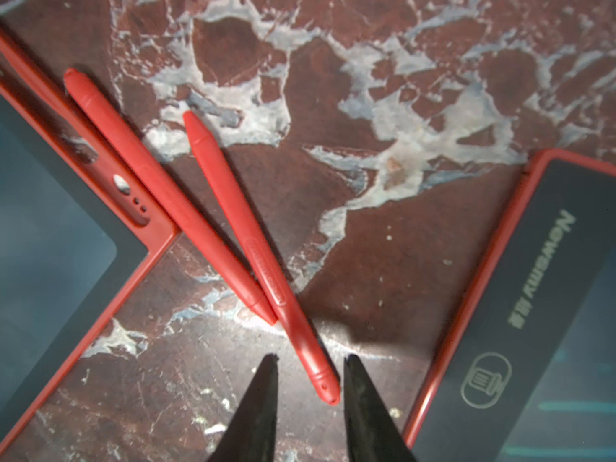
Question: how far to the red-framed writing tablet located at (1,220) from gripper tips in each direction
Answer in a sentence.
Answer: The fingertips will meet the red-framed writing tablet located at (1,220) after a gripper-frame move of 13.1 cm left, 3.0 cm up and 4.0 cm forward.

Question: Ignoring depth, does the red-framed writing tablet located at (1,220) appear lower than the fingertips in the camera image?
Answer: No.

